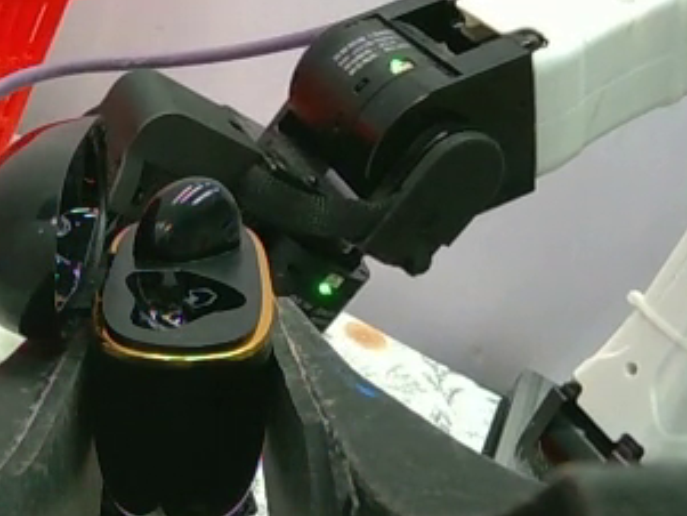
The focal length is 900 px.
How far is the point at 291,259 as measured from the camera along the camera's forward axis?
310mm

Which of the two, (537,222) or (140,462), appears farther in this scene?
(537,222)

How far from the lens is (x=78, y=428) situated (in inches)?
4.00

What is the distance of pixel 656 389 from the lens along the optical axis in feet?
1.594

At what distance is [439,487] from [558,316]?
773mm

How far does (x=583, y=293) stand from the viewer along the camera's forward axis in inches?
32.02

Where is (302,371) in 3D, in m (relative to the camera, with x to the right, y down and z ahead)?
(-0.005, 0.013, 0.108)

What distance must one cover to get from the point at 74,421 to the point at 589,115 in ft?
0.876

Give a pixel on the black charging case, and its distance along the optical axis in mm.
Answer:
(183, 336), 113 mm

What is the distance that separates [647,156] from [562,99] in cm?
47.6

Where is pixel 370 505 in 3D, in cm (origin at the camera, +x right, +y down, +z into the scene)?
(0.2, 1.8, 6.7)

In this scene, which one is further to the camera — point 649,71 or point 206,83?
point 206,83

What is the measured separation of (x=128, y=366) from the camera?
11.0 centimetres

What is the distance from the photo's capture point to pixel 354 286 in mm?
328

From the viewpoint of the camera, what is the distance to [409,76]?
0.971ft

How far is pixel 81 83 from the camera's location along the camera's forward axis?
886 millimetres

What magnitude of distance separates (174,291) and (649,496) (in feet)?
0.297

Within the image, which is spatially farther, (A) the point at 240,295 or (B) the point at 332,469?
(A) the point at 240,295
